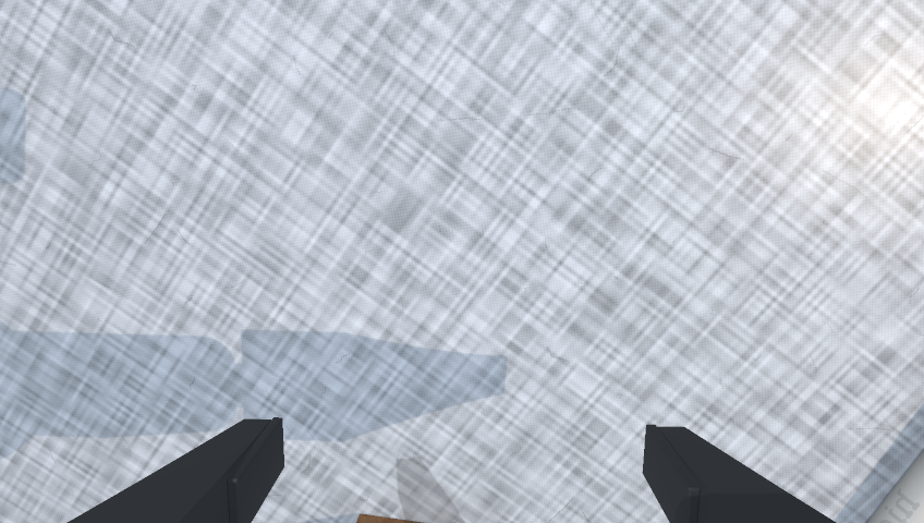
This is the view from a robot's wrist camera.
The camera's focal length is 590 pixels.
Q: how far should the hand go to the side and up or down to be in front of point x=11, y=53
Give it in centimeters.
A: left 14.7 / up 10.5
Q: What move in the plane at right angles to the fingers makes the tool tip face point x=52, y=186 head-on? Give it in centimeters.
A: left 14.0 / up 6.2
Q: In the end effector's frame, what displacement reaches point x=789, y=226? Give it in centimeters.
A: right 10.5 / up 5.0 / forward 5.1
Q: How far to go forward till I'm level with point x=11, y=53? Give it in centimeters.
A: 5.9
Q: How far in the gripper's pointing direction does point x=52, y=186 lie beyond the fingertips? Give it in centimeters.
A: 6.1
